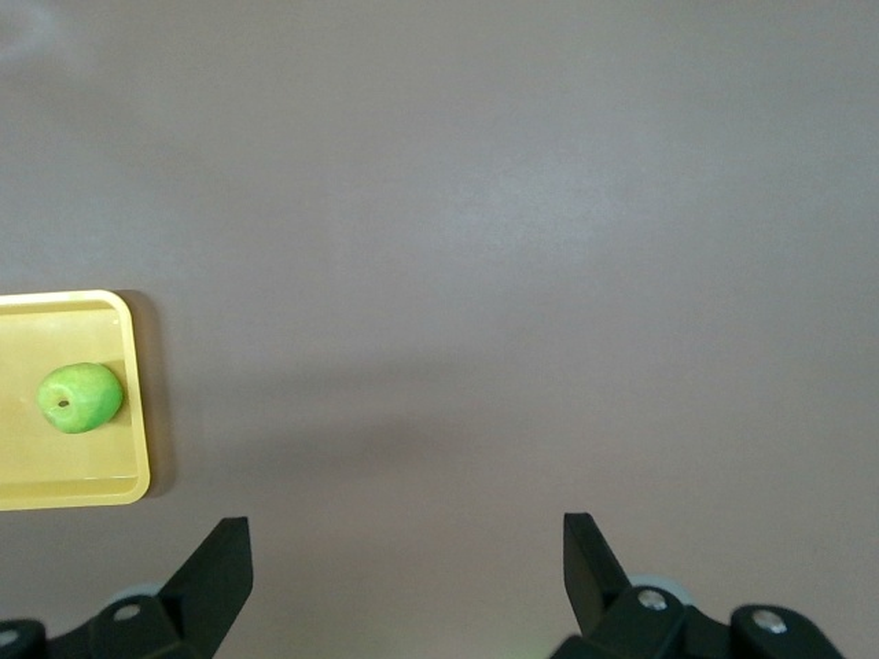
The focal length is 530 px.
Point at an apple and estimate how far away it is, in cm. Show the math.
Location: (80, 394)
Opposite edges: (65, 366), (95, 428)
Size in pixels = sqrt((95 - 65)**2 + (428 - 366)**2) = 69 px
Real size ~ 7.8 cm
Depth = focal length * real size / size in pixels = 530 * 7.8 / 69 = 59.9 cm
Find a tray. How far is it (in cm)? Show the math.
Location: (50, 330)
Opposite edges: (64, 293), (75, 505)
Size in pixels = sqrt((75 - 64)**2 + (505 - 293)**2) = 212 px
Real size ~ 26.1 cm
Depth = focal length * real size / size in pixels = 530 * 26.1 / 212 = 65.2 cm
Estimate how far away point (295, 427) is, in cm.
66.1
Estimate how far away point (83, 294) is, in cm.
61.7
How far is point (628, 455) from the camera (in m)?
0.65
